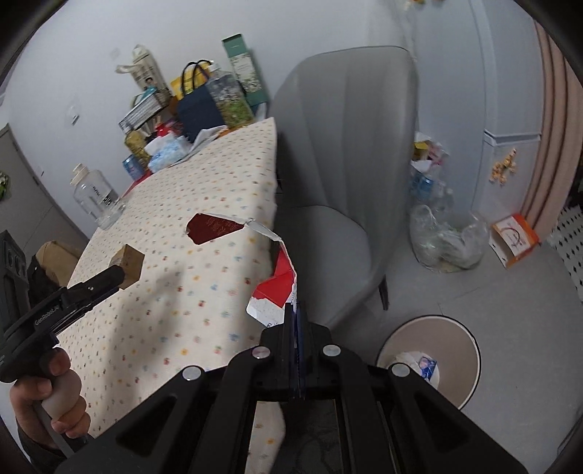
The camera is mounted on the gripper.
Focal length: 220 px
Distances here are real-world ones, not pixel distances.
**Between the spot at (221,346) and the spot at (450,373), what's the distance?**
Approx. 59.4 centimeters.

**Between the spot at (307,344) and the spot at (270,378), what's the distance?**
Approx. 2.3 centimeters.

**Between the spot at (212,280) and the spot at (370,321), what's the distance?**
Approx. 78.3 centimeters.

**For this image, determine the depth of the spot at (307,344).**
Approx. 8.5 centimeters.

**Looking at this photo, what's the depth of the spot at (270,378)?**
Approx. 6.8 centimeters.

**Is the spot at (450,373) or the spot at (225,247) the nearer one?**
The spot at (225,247).

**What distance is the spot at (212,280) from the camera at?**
Approx. 22.6 centimeters.

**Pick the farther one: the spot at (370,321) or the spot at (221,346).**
The spot at (370,321).

